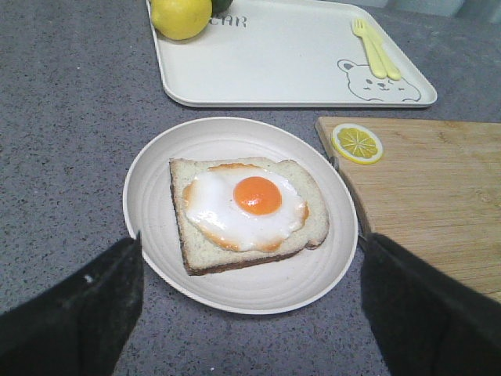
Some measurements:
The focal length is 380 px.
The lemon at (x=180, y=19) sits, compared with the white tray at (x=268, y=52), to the left in the photo.
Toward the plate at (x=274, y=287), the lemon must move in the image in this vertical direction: down.
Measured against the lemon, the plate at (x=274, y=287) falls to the right in the image.
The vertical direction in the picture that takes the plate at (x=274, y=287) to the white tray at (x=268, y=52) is up.
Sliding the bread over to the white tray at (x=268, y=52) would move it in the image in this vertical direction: up.
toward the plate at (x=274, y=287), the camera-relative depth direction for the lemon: closer
